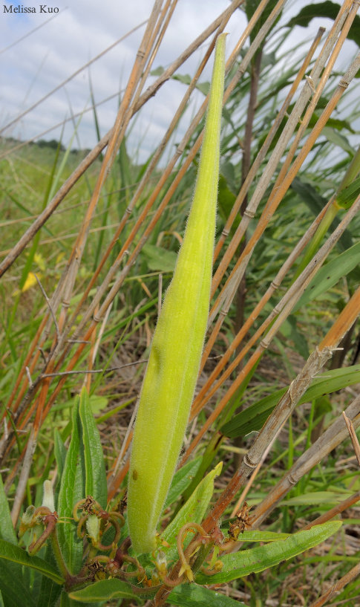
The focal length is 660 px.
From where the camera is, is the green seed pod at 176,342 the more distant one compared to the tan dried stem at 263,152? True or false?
False.
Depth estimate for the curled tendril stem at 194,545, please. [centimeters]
~15 centimeters.
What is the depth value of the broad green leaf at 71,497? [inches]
~7 inches.
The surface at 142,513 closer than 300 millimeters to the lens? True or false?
True.
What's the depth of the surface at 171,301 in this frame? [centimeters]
~14 centimeters.
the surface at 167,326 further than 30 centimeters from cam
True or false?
False.
